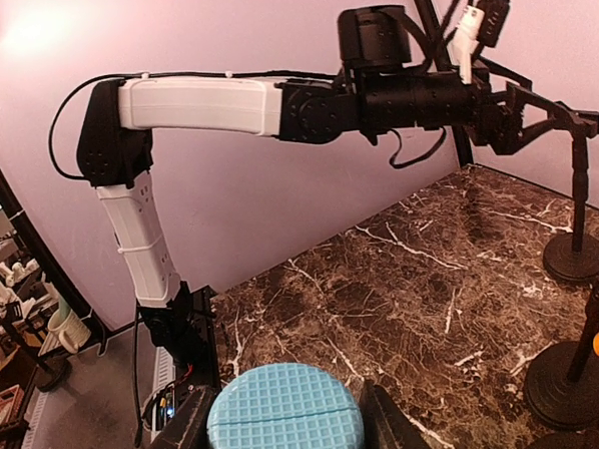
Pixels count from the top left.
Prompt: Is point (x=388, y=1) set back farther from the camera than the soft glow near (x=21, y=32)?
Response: Yes.

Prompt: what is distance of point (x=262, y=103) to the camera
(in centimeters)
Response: 31.3cm.

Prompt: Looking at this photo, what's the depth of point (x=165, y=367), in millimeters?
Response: 549mm.

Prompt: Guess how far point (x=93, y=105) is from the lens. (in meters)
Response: 0.310m.

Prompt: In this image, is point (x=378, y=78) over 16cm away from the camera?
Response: Yes.

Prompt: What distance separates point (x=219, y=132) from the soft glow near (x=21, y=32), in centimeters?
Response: 47.9cm.

